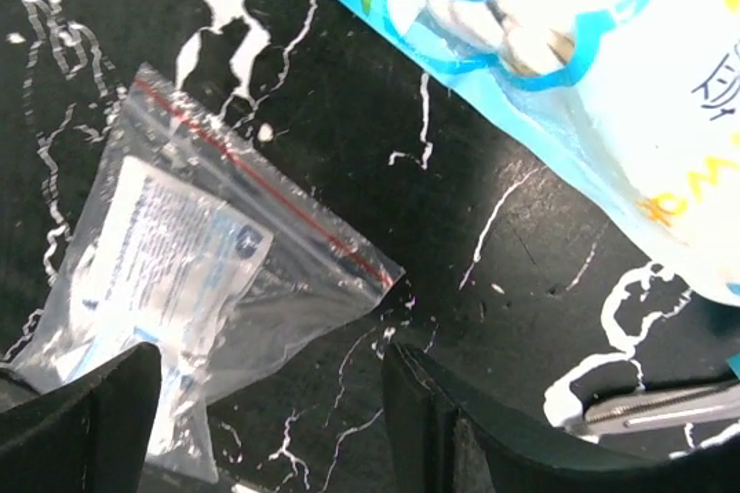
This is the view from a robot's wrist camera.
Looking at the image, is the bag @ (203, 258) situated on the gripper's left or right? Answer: left
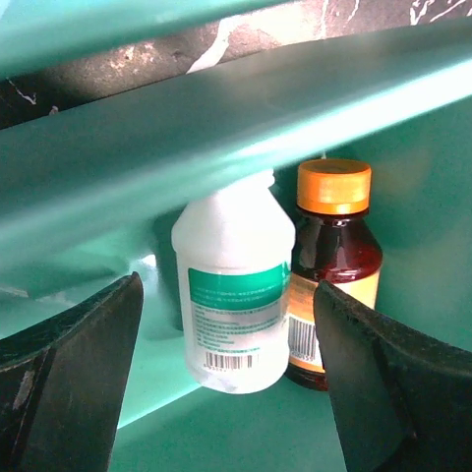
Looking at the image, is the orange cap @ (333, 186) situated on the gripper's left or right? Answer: right
